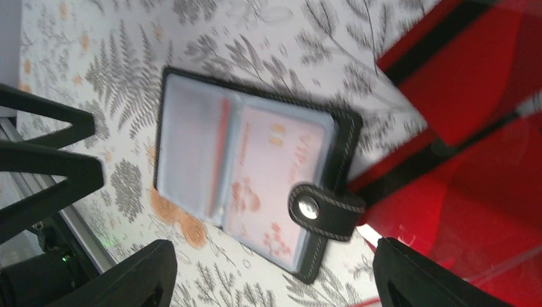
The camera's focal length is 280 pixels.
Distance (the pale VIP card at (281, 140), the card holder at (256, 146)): 1.8 centimeters
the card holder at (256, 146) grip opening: 9.9 centimeters
